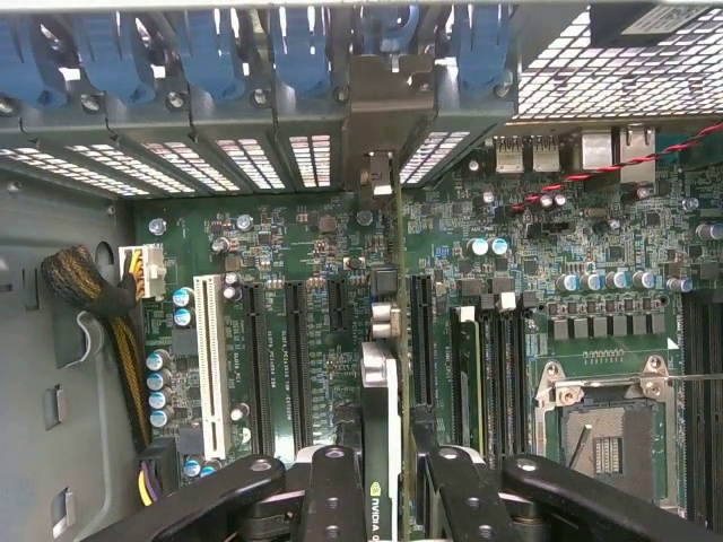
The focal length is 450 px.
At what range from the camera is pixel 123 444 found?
204mm

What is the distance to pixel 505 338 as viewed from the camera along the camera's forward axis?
0.735ft

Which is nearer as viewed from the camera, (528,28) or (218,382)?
(528,28)

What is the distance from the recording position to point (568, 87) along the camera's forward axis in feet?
0.50

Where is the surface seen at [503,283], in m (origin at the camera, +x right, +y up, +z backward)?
(0.072, -0.004, -0.223)

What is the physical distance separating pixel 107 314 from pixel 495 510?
0.465ft

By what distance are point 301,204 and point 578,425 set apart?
181mm

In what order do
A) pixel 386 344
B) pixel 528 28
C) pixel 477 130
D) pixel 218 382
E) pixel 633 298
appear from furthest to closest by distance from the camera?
pixel 633 298 → pixel 218 382 → pixel 386 344 → pixel 477 130 → pixel 528 28

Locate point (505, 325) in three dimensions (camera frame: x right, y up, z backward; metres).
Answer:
(0.073, -0.025, -0.223)

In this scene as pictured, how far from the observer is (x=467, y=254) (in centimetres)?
22.4

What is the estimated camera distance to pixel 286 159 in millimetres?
150

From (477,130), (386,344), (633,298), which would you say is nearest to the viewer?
(477,130)

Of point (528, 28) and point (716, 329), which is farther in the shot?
point (716, 329)

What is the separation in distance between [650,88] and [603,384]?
14.4cm

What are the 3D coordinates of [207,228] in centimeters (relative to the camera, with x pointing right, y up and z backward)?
(-7.5, 2.3, -21.7)

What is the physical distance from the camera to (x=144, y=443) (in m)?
0.21

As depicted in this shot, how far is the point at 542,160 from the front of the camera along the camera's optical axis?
210 millimetres

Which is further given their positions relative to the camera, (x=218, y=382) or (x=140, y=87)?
(x=218, y=382)

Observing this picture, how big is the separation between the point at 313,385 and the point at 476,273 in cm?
9.9

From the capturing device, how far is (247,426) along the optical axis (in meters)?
0.22

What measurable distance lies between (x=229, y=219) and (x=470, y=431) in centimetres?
16.0

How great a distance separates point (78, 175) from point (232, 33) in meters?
0.09

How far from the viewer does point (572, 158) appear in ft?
0.68
